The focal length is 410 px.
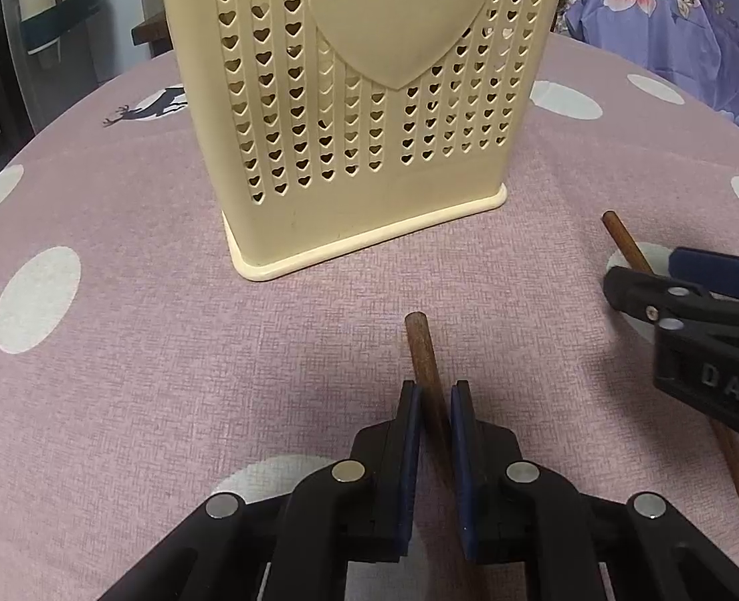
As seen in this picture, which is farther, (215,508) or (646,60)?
(646,60)

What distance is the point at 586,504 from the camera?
0.204 feet

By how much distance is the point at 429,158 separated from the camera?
0.153 metres

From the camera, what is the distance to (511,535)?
0.063 meters

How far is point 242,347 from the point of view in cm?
14.6

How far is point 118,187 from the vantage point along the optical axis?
0.214 meters

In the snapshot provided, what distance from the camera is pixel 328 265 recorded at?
0.552 feet

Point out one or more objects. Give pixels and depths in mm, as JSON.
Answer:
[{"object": "pink polka-dot tablecloth", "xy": [101, 377], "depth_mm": 138}, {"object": "brown wooden chopstick", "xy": [420, 347], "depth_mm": 141}, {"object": "cream utensil holder", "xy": [368, 62], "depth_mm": 109}]

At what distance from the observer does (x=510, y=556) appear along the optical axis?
0.208 feet

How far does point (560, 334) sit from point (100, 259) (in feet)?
0.711

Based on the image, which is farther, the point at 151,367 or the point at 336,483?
the point at 151,367

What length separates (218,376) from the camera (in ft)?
0.454

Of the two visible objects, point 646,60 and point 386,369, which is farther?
point 646,60

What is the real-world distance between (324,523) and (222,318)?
10.6cm

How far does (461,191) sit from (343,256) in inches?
2.34

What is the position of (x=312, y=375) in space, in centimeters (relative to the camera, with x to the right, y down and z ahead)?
(-2.0, 2.5, 13.8)

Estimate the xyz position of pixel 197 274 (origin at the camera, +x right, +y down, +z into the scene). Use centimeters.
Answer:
(-7.5, -1.1, 16.7)

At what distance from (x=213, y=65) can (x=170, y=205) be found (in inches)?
4.88
